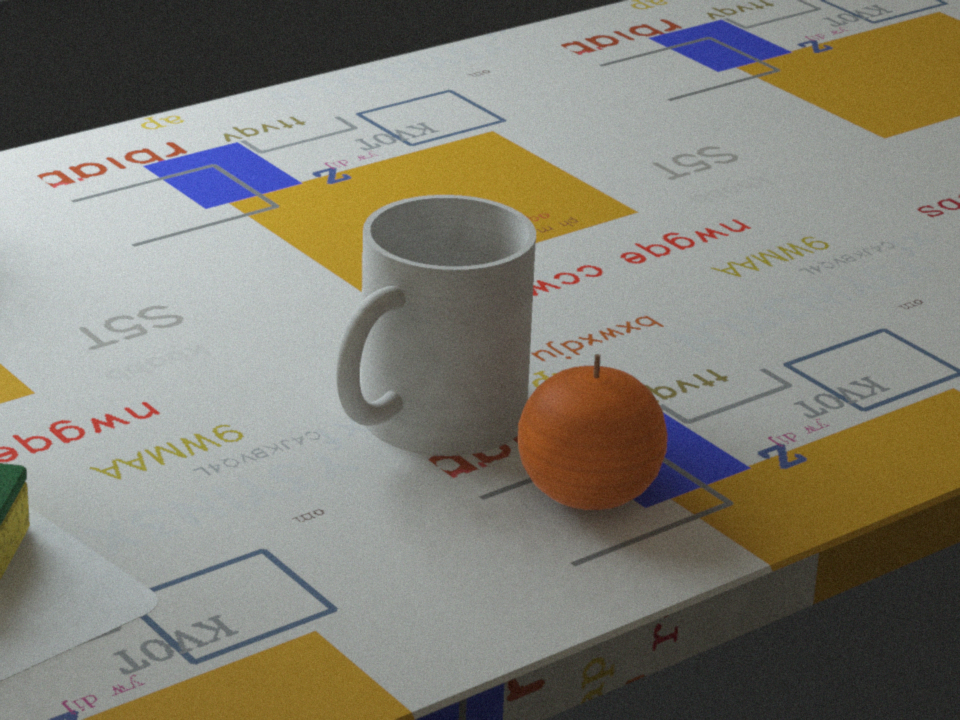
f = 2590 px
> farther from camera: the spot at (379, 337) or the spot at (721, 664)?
The spot at (721, 664), it's more distant.
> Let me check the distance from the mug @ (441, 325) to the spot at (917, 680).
My estimate is 1.37 m.
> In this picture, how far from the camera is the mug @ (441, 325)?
It's 1.09 m away.
